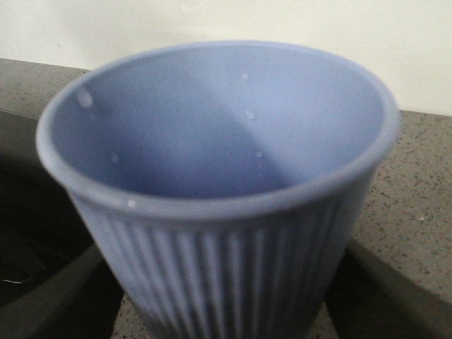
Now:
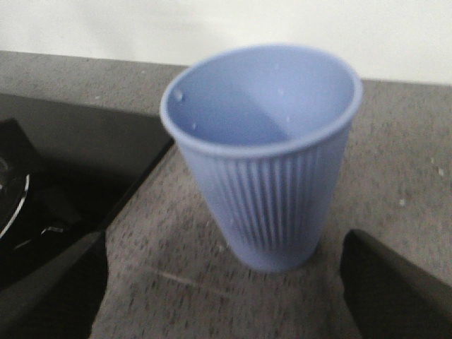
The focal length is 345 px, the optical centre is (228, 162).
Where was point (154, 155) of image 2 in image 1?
hidden
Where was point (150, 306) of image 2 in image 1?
out of view
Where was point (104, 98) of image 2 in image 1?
hidden
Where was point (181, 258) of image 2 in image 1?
out of view
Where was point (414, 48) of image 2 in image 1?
out of view
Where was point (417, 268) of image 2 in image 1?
on the gripper
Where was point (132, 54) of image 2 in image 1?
hidden
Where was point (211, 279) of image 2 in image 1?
out of view
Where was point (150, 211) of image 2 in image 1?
hidden
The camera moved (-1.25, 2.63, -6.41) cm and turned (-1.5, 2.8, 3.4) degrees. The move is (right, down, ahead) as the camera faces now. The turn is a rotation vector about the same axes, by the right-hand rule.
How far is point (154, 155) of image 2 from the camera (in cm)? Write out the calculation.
In image 1: hidden, so can't triangulate
Depth by eye ≈ 28.3 cm
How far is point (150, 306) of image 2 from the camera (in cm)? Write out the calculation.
In image 1: out of view, so can't triangulate
Depth by eye ≈ 19.5 cm
